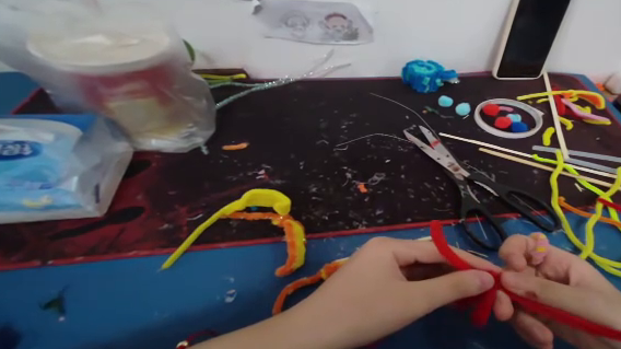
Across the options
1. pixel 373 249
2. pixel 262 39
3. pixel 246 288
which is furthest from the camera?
pixel 262 39

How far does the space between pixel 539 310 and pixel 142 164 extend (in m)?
0.362

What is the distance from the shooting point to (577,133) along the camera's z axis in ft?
1.204

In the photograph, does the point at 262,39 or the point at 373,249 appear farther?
the point at 262,39

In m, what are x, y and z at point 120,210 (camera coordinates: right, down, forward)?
(-0.151, 0.037, 0.347)

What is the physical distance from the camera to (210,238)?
1.070 feet

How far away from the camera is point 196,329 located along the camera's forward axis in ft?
0.915

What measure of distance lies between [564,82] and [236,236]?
1.727ft

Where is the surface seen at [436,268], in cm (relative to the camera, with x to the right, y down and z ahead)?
(8.7, 8.7, 23.3)

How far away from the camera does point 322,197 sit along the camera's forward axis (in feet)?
1.113

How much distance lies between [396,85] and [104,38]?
32.5 centimetres

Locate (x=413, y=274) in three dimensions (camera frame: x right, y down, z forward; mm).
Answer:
(71, 91, 236)

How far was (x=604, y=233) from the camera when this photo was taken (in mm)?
287

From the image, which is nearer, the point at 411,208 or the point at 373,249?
the point at 373,249

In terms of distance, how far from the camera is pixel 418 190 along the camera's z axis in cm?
33.6

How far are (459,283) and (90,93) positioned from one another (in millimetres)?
316

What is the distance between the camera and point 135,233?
334 mm

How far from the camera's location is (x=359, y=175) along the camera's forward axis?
35.2cm

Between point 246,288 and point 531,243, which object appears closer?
point 531,243

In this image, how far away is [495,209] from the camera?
1.023 feet

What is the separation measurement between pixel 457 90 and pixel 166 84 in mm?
340

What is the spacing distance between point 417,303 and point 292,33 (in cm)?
42.5

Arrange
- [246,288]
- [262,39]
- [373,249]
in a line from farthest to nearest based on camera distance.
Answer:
[262,39] > [246,288] > [373,249]
